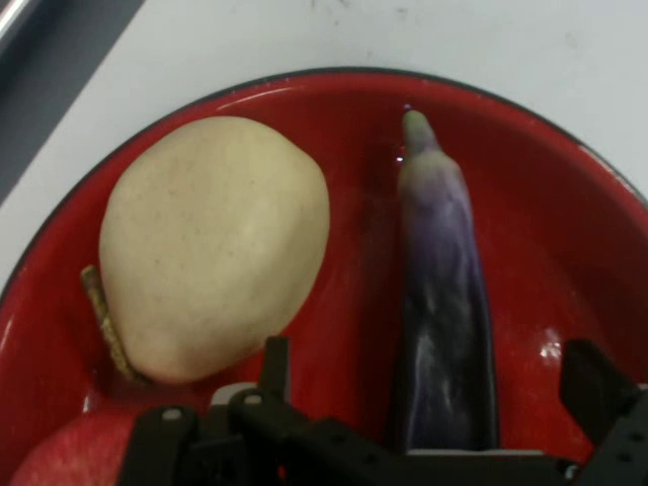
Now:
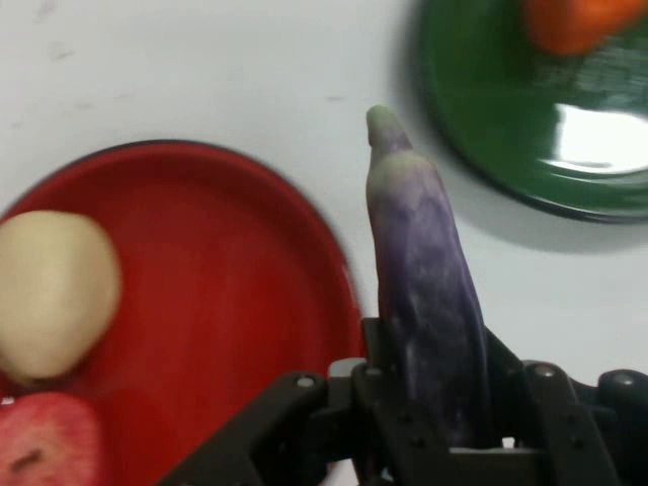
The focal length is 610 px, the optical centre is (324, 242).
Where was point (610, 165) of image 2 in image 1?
out of view
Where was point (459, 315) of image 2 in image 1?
moved
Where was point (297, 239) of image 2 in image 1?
[598, 313]
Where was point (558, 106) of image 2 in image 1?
out of view
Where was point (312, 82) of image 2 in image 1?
out of view
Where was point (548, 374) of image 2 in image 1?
on the gripper
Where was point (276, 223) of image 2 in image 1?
[572, 273]
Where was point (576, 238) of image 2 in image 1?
out of view
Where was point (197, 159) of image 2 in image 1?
[502, 126]
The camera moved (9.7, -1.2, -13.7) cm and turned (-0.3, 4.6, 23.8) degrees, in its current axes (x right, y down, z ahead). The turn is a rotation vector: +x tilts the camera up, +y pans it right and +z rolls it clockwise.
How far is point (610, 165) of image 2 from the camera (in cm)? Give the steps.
Same point in image 1: out of view, so can't triangulate
Depth ≈ 34.7 cm
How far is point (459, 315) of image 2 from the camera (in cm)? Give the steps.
Same point in image 1: it moved, so can't triangulate
Depth ≈ 14.6 cm
